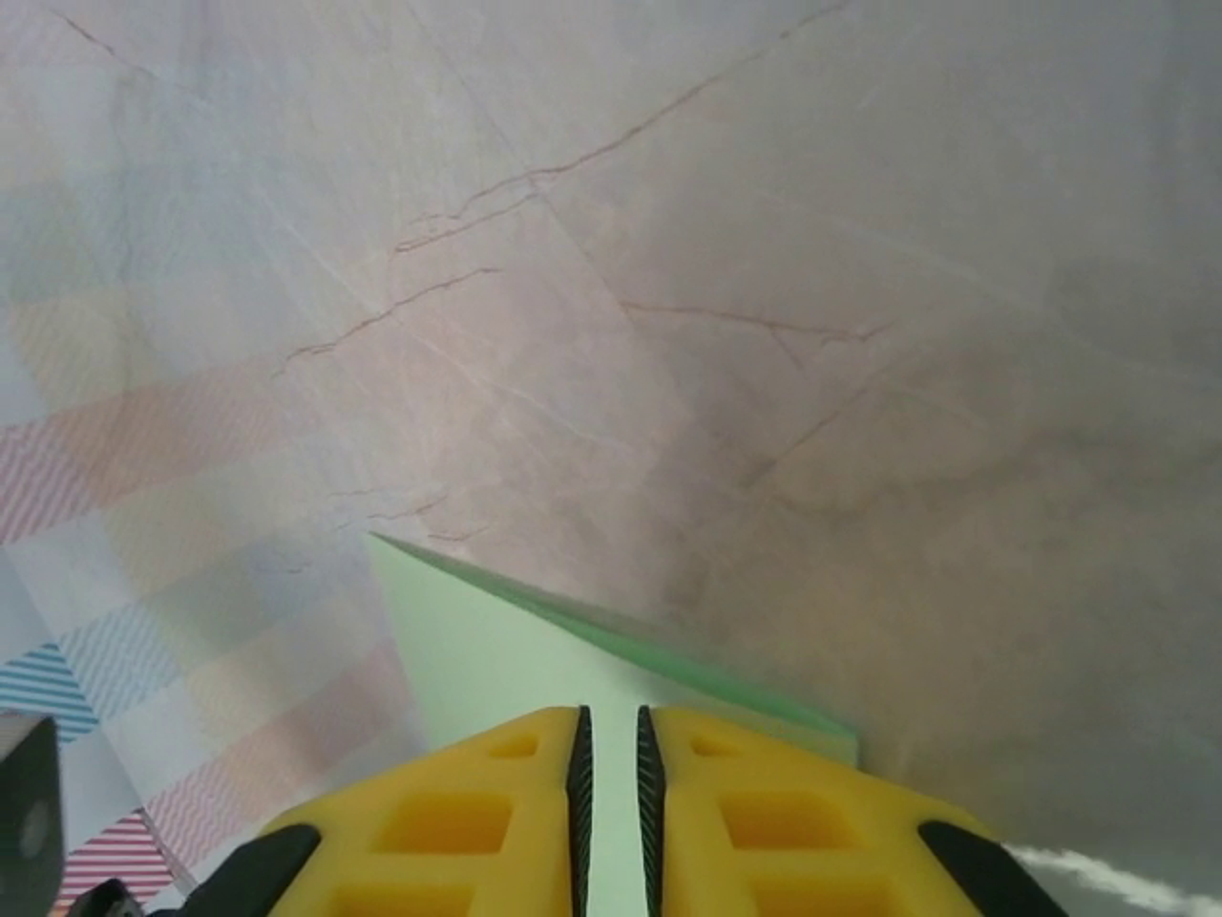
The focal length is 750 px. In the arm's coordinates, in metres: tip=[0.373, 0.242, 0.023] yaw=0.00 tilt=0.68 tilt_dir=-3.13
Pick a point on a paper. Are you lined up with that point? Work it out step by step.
Paper: at (493, 650)
Spot straight below the gripper: (669, 690)
Error right in the image ≈ -0.036 m
Error up in the image ≈ -0.013 m, ignoring height (the point only appears above the landing spot because of the viewpoint)
Image right, in the arm's axes = (cos(yaw), sin(yaw)) = (cos(0.00), sin(0.00)) = (1.000, 0.000)
Image up, in the arm's axes = (-sin(yaw), cos(yaw)) = (0.000, 1.000)
Move = error right * image right + error up * image up = -0.036 * (1.000, 0.000) + (-0.013) * (0.000, 1.000) = (-0.036, -0.013) m
Goal = tip + move = (0.373, 0.242) + (-0.036, -0.013) = (0.337, 0.229) m
Length of the move = sqrt((-0.036)^2 + (-0.013)^2) = 0.038 m
Lined up (within 0.02 m)? 0.038 >= 0.02, so no
